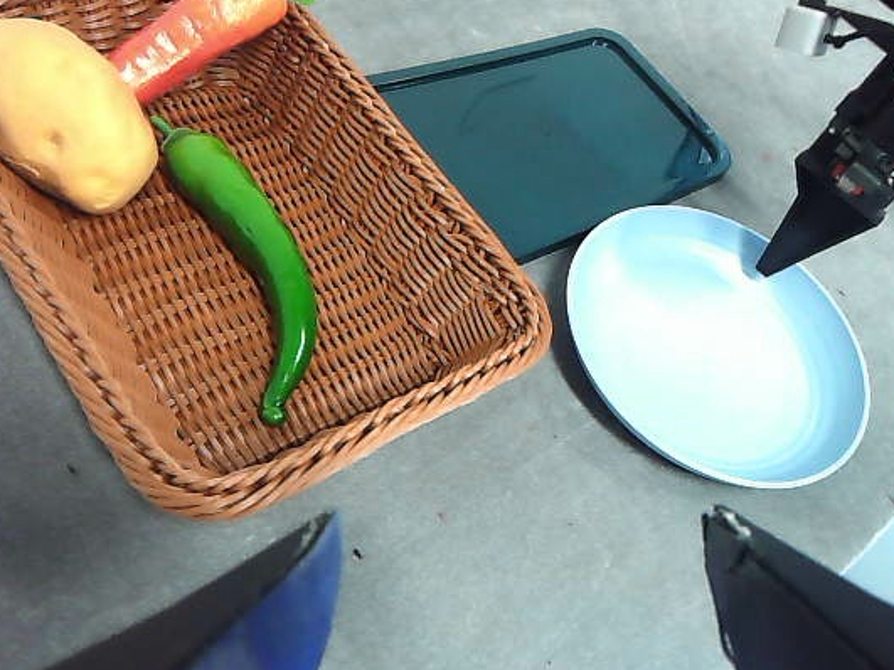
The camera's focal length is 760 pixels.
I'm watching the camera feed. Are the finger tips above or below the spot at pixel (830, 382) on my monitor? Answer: Below.
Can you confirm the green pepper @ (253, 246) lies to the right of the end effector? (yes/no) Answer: No.
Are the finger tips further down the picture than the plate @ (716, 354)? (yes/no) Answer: Yes.
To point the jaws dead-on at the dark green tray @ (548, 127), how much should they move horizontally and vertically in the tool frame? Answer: 0.015 metres to the right, then 0.050 metres up.
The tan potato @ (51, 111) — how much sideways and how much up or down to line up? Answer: 0.204 metres to the left, then 0.064 metres up.
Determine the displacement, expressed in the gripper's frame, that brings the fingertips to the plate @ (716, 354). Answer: 0.117 metres to the right, then 0.079 metres down, then 0.333 metres forward.
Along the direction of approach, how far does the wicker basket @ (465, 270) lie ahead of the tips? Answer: Approximately 0.264 metres.
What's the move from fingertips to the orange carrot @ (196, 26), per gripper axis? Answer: 0.168 metres to the left, then 0.104 metres up, then 0.314 metres forward.
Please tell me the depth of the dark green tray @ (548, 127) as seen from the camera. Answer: Approximately 0.532 metres.
